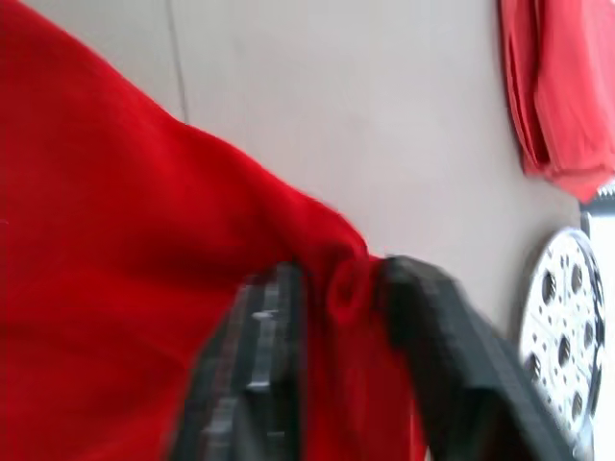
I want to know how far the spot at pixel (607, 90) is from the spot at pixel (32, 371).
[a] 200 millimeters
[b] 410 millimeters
b

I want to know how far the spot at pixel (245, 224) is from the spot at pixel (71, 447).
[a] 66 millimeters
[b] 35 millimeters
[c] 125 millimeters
a

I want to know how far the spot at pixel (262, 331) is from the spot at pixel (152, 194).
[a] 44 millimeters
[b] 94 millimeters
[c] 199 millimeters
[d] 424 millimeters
a

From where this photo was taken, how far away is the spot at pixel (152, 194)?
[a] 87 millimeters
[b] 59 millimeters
a

